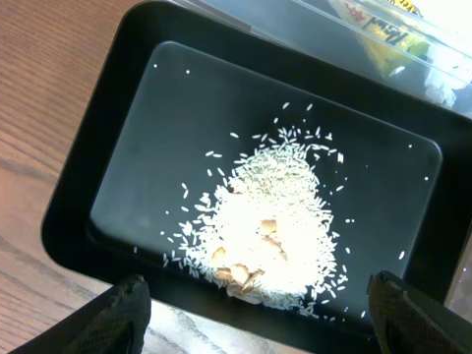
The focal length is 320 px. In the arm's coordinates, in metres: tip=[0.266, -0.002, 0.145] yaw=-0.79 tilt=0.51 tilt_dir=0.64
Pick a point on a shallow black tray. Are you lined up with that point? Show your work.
Shallow black tray: pixel (198, 82)
Spot straight below the gripper: (239, 230)
Gap right in the image ≈ -0.034 m
Gap up in the image ≈ 0.114 m
Image right, in the arm's axes = (cos(yaw), sin(yaw)) = (cos(-0.79), sin(-0.79)) = (0.704, -0.710)
Image up, in the arm's axes = (-sin(yaw), cos(yaw)) = (0.710, 0.704)
Move = gap right · image right + gap up · image up = -0.034 · (0.704, -0.710) + 0.114 · (0.710, 0.704) = (0.057, 0.104) m
Target = tip + move = (0.266, -0.002) + (0.057, 0.104) = (0.323, 0.102) m
Distance to move = √(0.057² + 0.104²) = 0.119 m
Lined up (within 0.02 m)? 0.119 ≥ 0.02, so no
